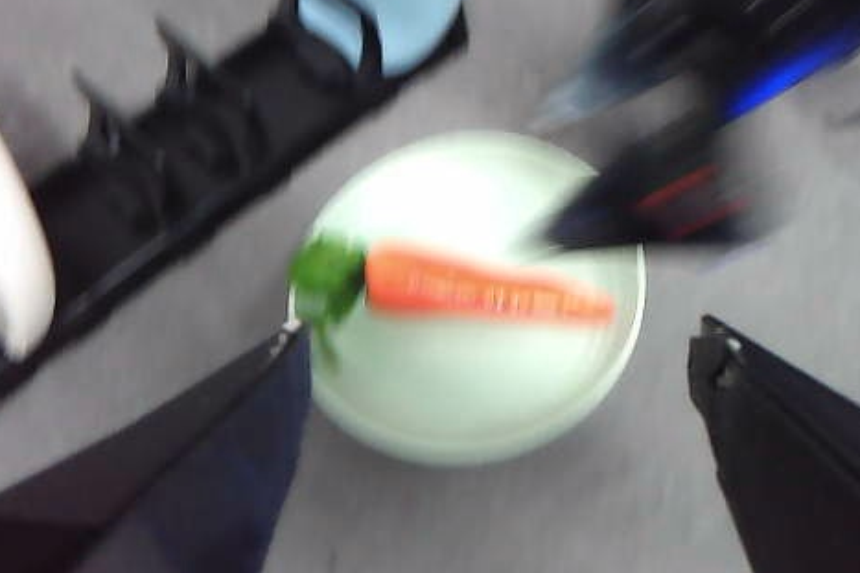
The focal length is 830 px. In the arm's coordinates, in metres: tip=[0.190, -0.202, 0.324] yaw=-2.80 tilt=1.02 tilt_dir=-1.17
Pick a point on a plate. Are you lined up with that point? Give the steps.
Plate: pixel (490, 397)
Where the gripper would land if lowered straight down: below the picture
Error right in the picture ≈ -0.037 m
Error up in the picture ≈ 0.125 m
Picture right, in the arm's axes = (cos(yaw), sin(yaw)) = (cos(-2.80), sin(-2.80)) = (-0.942, -0.335)
Picture up, in the arm's axes = (-sin(yaw), cos(yaw)) = (0.335, -0.942)
Move = error right × picture right + error up × picture up = -0.037 × (-0.942, -0.335) + 0.125 × (0.335, -0.942) = (0.077, -0.105) m
New position = tip + move = (0.190, -0.202) + (0.077, -0.105) = (0.267, -0.307) m
Distance to move = √(0.077² + (-0.105)²) = 0.130 m
Lined up (within 0.02 m)? 0.130 ≥ 0.02, so no
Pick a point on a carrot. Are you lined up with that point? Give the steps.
Carrot: pixel (481, 290)
Where the gripper would land if lowered straight down: below the picture
Error right in the picture ≈ -0.040 m
Error up in the picture ≈ 0.179 m
Picture right, in the arm's axes = (cos(yaw), sin(yaw)) = (cos(-2.80), sin(-2.80)) = (-0.942, -0.335)
Picture up, in the arm's axes = (-sin(yaw), cos(yaw)) = (0.335, -0.942)
Move = error right × picture right + error up × picture up = -0.040 × (-0.942, -0.335) + 0.179 × (0.335, -0.942) = (0.098, -0.155) m
New position = tip + move = (0.190, -0.202) + (0.098, -0.155) = (0.288, -0.357) m
Distance to move = √(0.098² + (-0.155)²) = 0.183 m
Lined up (within 0.02 m)? 0.183 ≥ 0.02, so no
